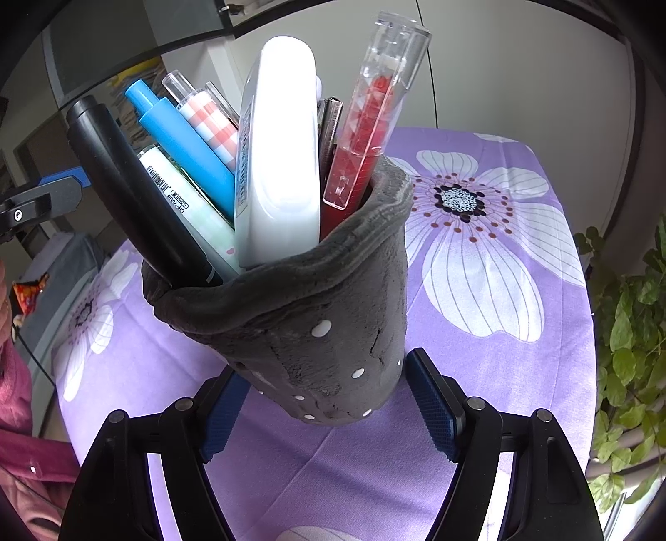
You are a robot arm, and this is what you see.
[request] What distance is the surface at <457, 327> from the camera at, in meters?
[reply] 0.129 m
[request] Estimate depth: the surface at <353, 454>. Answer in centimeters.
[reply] 9.9 cm
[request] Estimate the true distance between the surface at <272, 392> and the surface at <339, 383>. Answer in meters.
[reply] 0.022 m
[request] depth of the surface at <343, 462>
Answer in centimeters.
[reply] 9.7 cm
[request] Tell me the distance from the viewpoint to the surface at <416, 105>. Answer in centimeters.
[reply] 46.5 cm
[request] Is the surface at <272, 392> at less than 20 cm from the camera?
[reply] yes
